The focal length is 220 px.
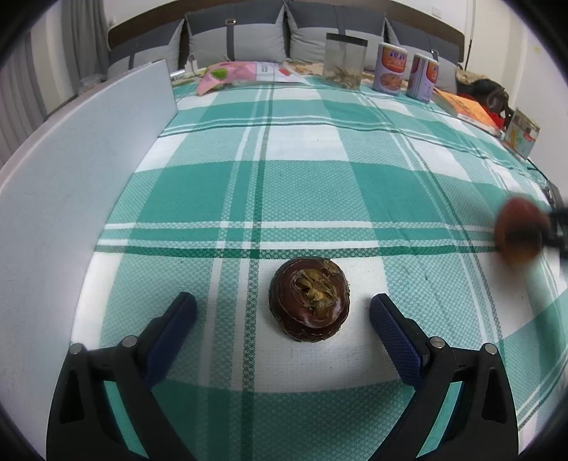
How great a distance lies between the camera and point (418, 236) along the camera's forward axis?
0.14 metres

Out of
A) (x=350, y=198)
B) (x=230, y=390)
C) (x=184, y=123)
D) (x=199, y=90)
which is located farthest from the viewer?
(x=199, y=90)

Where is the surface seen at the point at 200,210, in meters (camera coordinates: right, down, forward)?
(-0.059, -0.018, 0.154)

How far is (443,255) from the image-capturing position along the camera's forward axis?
127mm

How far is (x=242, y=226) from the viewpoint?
0.476 feet

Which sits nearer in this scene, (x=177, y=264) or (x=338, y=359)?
(x=338, y=359)

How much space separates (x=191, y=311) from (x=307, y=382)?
6.9cm

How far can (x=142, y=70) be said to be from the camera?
16.4cm

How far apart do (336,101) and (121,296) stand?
1.192ft

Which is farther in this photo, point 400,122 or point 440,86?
point 440,86

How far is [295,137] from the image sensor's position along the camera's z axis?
21.5 cm

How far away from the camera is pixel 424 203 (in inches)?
6.22

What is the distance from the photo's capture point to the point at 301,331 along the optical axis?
90 millimetres

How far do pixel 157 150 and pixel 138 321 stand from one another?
196mm

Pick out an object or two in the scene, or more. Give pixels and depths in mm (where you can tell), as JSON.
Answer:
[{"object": "small carton", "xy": [522, 133]}, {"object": "clear jar", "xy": [344, 60]}, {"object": "green-and-white checked cloth", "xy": [302, 149], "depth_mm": 200}, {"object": "pink packet", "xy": [231, 73], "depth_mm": 322}, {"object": "orange book", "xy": [469, 110]}, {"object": "white board", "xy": [71, 177]}]

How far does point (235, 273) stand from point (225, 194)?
69 mm

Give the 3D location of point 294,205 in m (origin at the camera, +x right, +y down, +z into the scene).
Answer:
(0.010, -0.021, 0.156)

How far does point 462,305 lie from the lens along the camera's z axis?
10.3 cm
